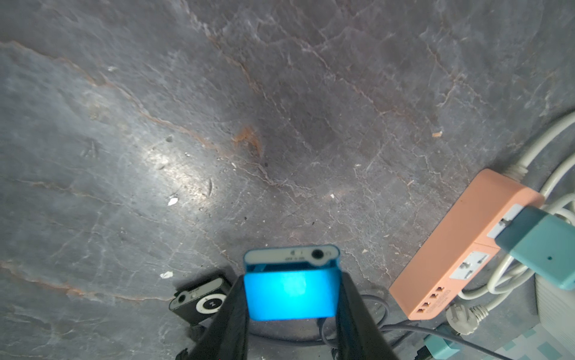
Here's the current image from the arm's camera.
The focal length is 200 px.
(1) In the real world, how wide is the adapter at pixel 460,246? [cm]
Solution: 5.7 centimetres.
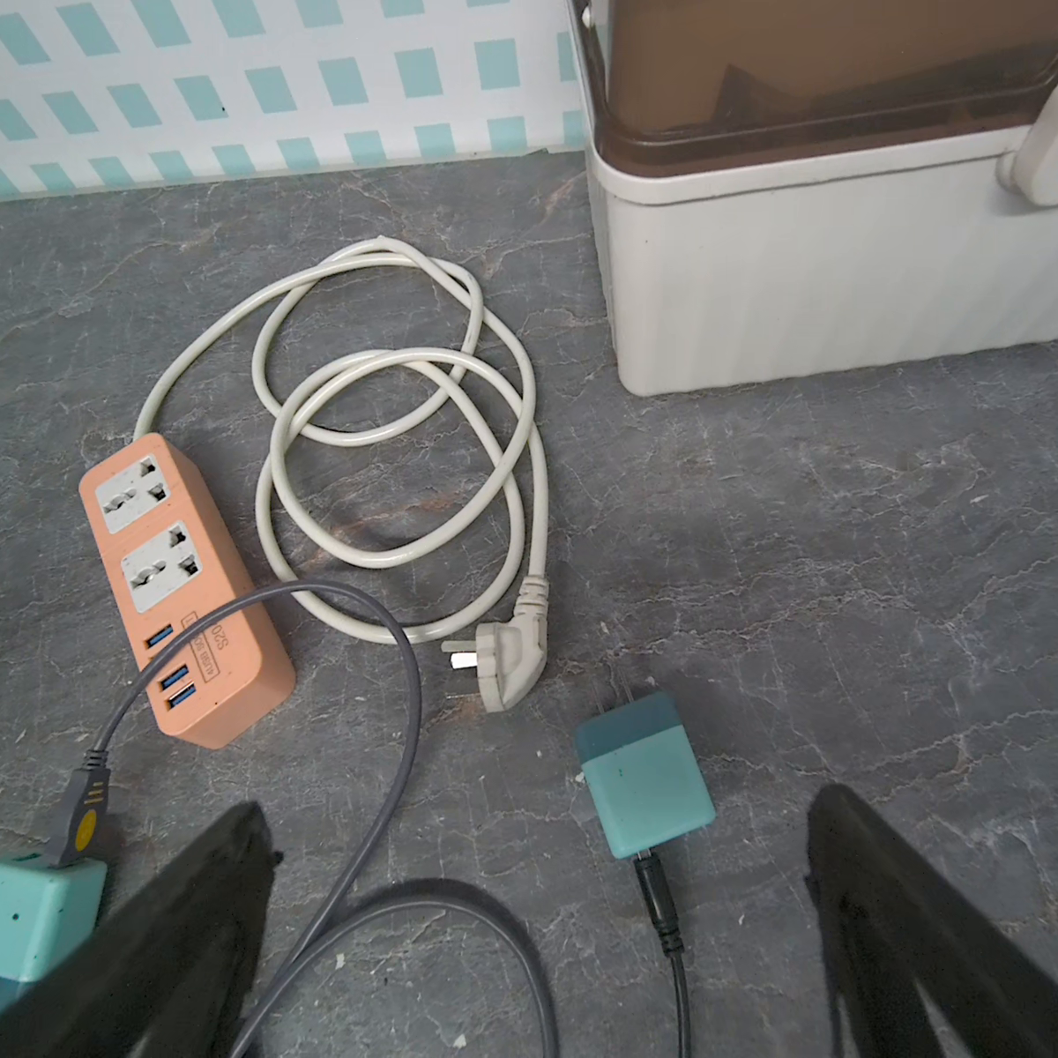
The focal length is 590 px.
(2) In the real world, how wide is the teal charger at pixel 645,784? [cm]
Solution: 4.1 centimetres.
